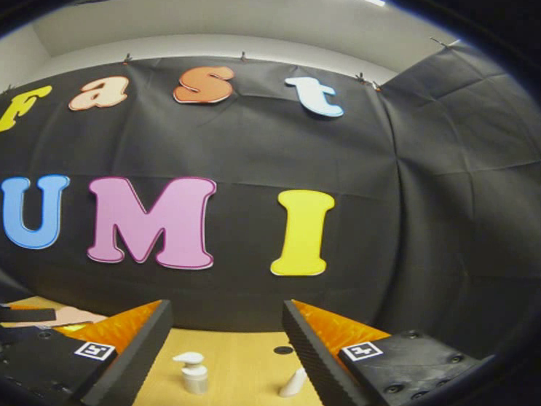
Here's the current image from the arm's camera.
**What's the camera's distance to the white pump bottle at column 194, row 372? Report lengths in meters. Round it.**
0.25

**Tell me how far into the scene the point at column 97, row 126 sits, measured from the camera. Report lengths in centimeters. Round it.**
50

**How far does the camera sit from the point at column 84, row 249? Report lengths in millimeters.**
467

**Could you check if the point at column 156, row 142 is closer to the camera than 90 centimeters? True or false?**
True

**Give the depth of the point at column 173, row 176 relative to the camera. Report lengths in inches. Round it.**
21

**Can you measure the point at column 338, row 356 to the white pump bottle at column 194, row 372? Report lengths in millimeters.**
359

